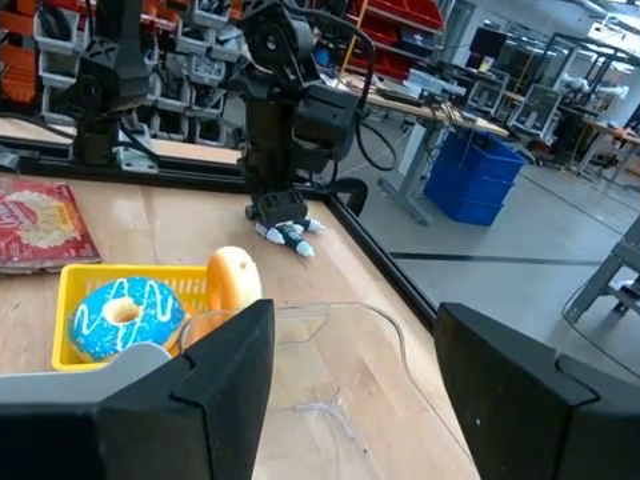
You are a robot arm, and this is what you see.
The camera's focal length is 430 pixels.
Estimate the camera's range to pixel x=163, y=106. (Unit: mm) About 2044 millimetres.
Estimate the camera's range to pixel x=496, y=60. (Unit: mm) About 5080 millimetres.
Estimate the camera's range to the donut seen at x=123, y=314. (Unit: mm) About 325 millimetres.
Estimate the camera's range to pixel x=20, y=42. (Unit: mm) About 2050 millimetres.
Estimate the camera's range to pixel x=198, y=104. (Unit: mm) About 2121 millimetres.
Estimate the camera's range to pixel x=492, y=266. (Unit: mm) About 2801 millimetres.
